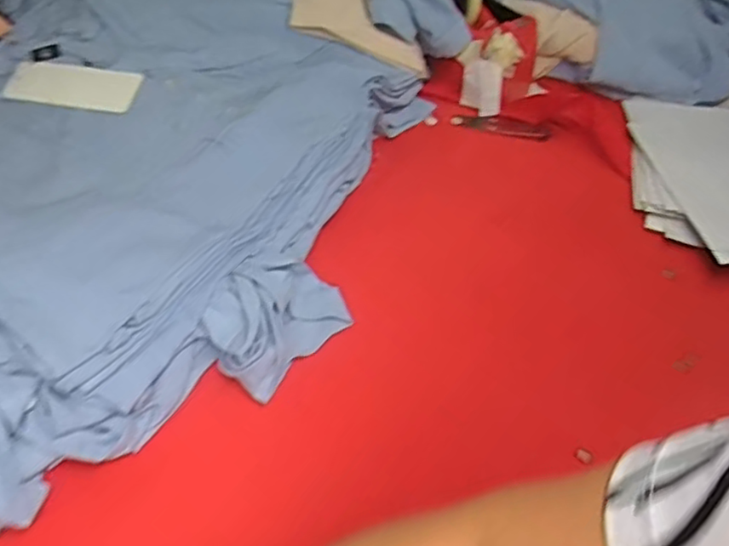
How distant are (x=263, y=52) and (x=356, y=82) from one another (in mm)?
111

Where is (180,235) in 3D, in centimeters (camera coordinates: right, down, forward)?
(-13.8, -2.9, 48.3)

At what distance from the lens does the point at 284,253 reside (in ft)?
1.650

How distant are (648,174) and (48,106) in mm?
563

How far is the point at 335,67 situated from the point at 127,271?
11.46 inches

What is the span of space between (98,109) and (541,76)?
48.5 cm

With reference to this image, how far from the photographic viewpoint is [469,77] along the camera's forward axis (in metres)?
0.687

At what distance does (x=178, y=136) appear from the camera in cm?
54.4

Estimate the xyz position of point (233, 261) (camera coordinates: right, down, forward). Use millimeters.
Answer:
(-96, -9, 472)

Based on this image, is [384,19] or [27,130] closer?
[27,130]

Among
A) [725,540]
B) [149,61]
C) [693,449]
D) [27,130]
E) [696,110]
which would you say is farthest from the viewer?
[696,110]

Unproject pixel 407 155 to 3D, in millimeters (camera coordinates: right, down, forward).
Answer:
(44, -121, 647)

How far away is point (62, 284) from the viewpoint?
0.432 meters

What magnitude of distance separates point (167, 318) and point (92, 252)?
0.250ft

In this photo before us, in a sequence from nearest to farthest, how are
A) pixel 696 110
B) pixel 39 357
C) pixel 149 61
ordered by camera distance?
pixel 39 357 → pixel 149 61 → pixel 696 110

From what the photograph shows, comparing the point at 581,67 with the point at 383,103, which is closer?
the point at 383,103

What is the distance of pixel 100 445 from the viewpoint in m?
0.394

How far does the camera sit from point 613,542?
20.5 cm

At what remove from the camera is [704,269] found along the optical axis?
0.526m

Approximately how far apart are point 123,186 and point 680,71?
1.965 feet

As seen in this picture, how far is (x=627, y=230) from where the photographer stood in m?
0.576

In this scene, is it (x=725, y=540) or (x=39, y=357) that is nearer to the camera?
(x=725, y=540)

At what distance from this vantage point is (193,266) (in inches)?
18.33
